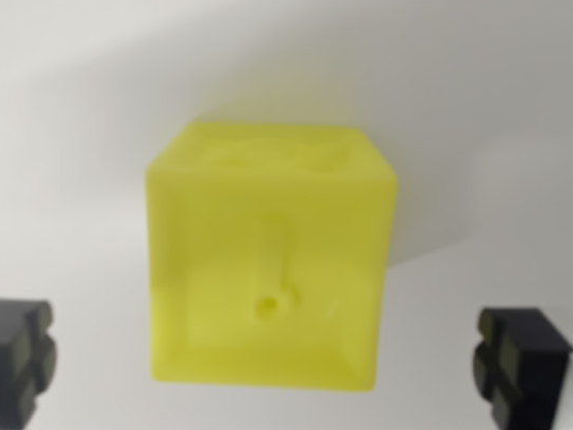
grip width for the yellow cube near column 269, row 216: 0.052 metres
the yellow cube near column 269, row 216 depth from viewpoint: 0.117 metres
